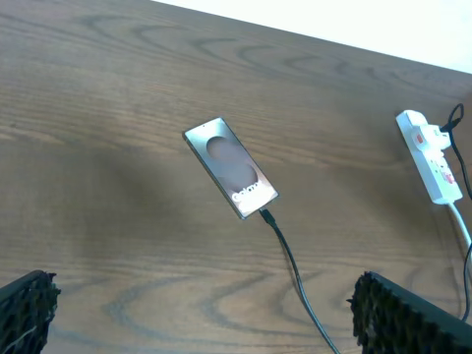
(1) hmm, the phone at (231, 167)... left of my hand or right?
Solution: right
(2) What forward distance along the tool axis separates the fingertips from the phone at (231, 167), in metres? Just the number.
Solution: 0.375
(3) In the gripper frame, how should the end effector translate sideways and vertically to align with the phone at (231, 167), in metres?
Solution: right 0.037; down 0.130
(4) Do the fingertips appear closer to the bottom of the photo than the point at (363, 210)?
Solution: yes
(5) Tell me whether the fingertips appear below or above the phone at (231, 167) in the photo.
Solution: below
